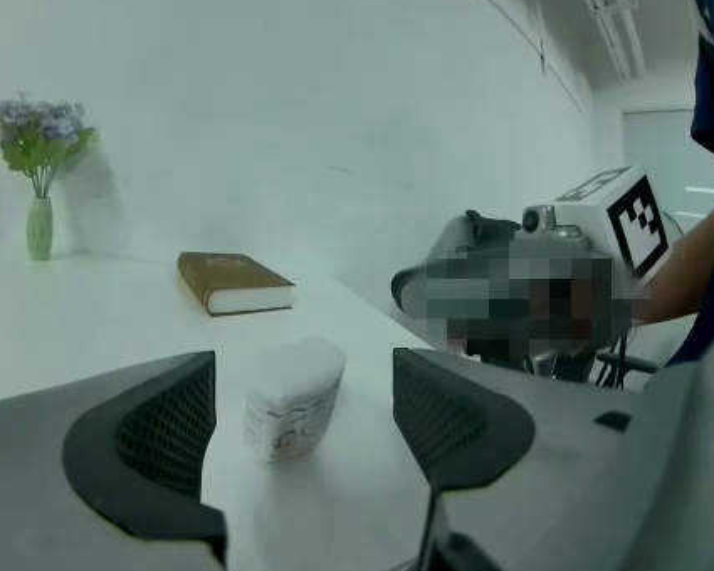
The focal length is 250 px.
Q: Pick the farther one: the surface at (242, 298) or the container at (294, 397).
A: the surface at (242, 298)
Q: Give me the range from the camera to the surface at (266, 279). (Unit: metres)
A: 0.463 m
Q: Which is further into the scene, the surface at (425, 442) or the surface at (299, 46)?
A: the surface at (299, 46)
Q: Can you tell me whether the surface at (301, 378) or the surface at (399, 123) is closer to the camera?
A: the surface at (301, 378)
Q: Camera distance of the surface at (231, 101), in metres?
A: 0.459 m
